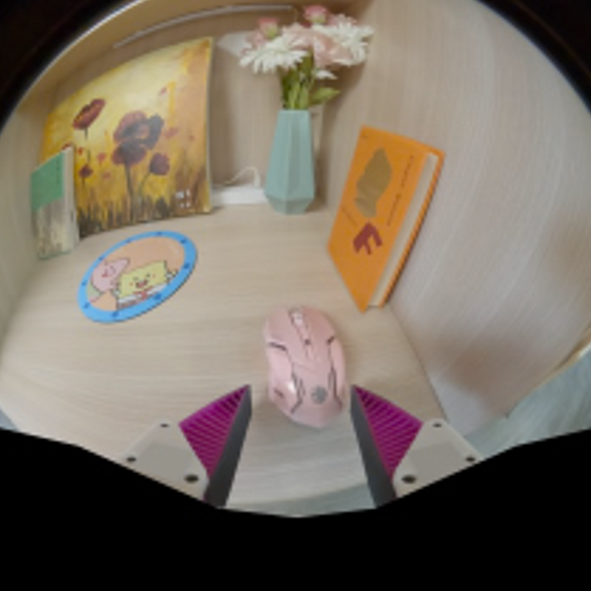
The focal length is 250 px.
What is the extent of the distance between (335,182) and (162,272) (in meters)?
0.34

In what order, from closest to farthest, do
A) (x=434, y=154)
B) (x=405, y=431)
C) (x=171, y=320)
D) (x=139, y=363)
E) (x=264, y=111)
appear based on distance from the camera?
(x=405, y=431), (x=434, y=154), (x=139, y=363), (x=171, y=320), (x=264, y=111)

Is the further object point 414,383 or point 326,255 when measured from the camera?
point 326,255

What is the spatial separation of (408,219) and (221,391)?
0.738ft

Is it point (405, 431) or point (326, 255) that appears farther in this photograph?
point (326, 255)

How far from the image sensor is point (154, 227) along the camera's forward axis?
408 mm

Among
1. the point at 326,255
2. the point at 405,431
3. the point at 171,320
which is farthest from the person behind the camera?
the point at 326,255

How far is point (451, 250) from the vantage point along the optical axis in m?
0.18

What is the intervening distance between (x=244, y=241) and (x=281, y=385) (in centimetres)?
25.7

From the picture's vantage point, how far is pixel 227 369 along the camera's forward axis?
0.22 metres

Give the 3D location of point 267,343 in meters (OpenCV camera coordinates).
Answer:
(-0.025, 0.042, 0.213)

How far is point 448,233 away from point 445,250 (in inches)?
0.63

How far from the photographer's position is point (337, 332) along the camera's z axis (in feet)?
0.85

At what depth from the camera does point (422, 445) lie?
3.06 inches

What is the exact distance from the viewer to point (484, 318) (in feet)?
0.48

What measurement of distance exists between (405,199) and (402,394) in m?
0.18

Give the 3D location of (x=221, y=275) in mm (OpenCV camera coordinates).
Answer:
(-97, -26, 316)

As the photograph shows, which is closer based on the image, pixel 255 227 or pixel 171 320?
pixel 171 320

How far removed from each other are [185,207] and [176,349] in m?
0.30

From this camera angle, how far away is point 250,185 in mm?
499

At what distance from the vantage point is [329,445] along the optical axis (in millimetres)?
172

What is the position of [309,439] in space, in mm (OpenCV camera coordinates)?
(11, 117, 176)

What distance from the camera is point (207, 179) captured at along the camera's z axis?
0.40m
